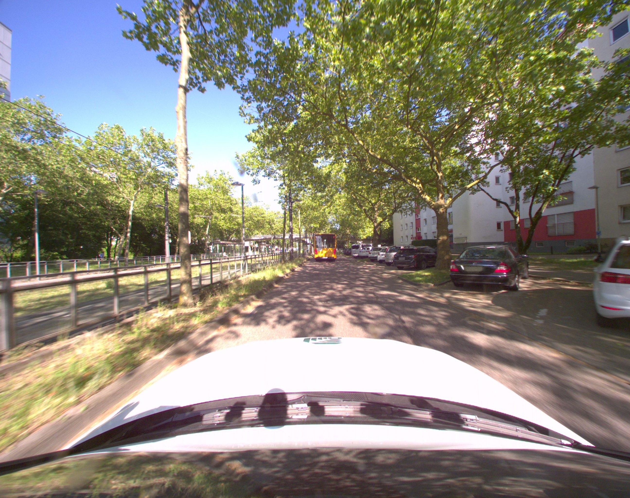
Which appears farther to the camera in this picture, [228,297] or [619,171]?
[619,171]

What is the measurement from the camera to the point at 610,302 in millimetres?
3744

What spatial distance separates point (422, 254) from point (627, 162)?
18370 mm

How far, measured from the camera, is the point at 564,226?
22041 mm

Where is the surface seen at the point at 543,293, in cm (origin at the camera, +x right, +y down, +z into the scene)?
(632, 127, 665)

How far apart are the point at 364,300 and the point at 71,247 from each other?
44006 mm

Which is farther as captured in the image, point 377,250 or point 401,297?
point 377,250

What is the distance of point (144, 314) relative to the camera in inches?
177

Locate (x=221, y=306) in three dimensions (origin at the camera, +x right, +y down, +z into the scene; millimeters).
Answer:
(-2328, 1367, 5573)

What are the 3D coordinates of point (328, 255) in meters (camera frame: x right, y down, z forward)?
(0.96, 0.86, 26.30)

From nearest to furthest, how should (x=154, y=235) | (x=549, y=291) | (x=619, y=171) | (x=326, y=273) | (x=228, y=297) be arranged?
(x=228, y=297)
(x=549, y=291)
(x=326, y=273)
(x=619, y=171)
(x=154, y=235)

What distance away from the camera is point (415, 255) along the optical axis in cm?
1416

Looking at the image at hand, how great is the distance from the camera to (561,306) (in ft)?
17.5

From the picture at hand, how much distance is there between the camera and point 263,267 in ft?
45.7

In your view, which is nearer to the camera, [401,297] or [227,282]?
[401,297]

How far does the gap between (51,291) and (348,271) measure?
1367 centimetres

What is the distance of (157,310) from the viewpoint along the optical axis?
4930 mm

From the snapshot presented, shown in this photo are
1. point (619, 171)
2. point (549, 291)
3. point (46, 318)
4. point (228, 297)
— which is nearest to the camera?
point (46, 318)

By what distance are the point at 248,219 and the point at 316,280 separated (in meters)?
37.7

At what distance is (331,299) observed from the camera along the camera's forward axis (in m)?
7.00

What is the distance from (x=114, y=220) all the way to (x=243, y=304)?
42448 millimetres

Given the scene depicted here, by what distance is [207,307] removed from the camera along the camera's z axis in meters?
5.43

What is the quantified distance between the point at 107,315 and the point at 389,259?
1674cm
